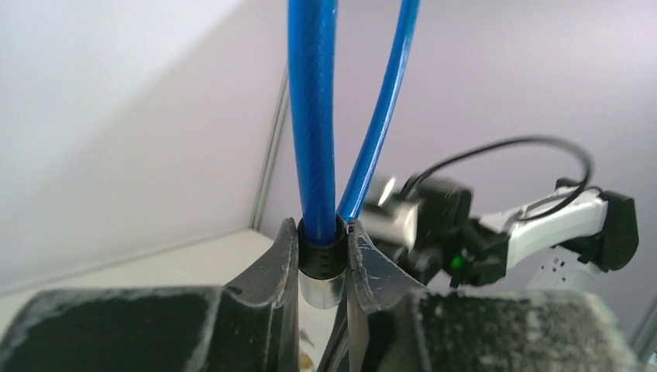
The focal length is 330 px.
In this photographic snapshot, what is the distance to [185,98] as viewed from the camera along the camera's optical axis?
76.6cm

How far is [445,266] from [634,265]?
0.60 metres

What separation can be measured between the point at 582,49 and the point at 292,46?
872 mm

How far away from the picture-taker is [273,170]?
1115mm

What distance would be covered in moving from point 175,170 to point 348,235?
79.4 cm

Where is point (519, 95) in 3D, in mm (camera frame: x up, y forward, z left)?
(212, 767, -440)

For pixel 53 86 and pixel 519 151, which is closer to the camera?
pixel 53 86

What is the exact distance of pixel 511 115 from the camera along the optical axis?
777 mm

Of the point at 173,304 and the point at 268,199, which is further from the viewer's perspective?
the point at 268,199

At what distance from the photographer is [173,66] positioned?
2.335 ft

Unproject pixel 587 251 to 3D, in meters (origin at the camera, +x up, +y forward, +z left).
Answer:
(-0.091, 0.464, -0.363)

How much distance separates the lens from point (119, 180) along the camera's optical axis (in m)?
0.70

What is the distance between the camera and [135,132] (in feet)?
2.27

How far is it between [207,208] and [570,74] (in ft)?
3.14

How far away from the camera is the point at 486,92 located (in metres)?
0.80

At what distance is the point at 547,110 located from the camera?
2.443 feet

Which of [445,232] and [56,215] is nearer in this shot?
[445,232]

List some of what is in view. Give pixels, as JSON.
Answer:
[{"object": "blue cable", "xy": [312, 117]}]
